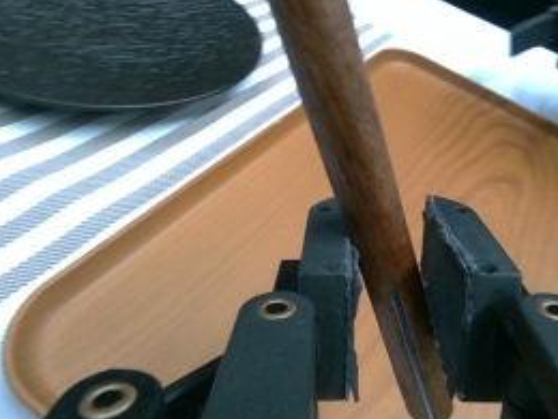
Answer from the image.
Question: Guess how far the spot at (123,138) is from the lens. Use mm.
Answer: Somewhere near 278 millimeters.

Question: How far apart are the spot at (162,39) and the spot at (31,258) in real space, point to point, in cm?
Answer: Around 19.5 centimeters.

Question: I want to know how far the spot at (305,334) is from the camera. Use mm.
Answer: That's 63 millimeters.

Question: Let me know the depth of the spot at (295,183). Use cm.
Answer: It's 27.1 centimeters away.

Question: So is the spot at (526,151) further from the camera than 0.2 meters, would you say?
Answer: Yes.

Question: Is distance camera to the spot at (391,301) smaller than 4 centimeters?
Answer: No.

